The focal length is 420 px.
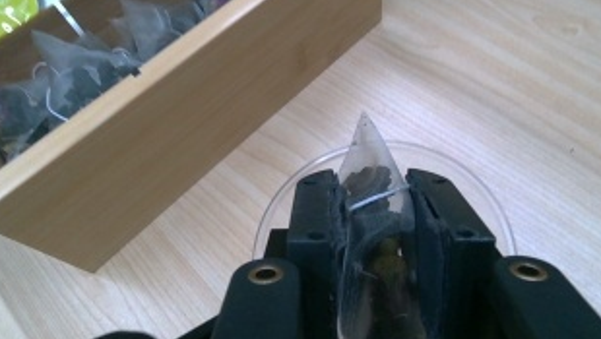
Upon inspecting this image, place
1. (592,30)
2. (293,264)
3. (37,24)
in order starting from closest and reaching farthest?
(293,264) < (37,24) < (592,30)

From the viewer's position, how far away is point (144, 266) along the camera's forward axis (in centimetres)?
22.1

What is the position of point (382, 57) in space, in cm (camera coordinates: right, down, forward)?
(5.3, -7.1, 26.4)

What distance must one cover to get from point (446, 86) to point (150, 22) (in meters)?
0.166

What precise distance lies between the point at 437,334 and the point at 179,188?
0.180 metres

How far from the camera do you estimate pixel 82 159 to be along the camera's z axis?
0.178 m

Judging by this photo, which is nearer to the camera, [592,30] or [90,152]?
[90,152]

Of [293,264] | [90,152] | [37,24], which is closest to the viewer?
[293,264]

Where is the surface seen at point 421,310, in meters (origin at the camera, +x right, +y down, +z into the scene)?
(0.025, 0.029, 0.084)

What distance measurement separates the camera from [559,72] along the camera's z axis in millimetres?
240

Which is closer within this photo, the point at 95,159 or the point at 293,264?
the point at 293,264

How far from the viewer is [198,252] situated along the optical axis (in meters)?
0.220

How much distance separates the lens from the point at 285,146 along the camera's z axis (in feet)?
0.797

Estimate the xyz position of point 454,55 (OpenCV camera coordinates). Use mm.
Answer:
(97, -71, 257)

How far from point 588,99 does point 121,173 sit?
0.251 m

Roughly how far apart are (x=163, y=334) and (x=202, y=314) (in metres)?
0.020

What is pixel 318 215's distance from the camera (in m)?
0.085

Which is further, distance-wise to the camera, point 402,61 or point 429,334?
point 402,61

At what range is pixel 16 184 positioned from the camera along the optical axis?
0.164m

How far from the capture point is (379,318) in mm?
86

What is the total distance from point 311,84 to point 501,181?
0.124m

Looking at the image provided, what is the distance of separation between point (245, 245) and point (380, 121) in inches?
4.05

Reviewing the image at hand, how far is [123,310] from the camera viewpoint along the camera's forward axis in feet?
0.693
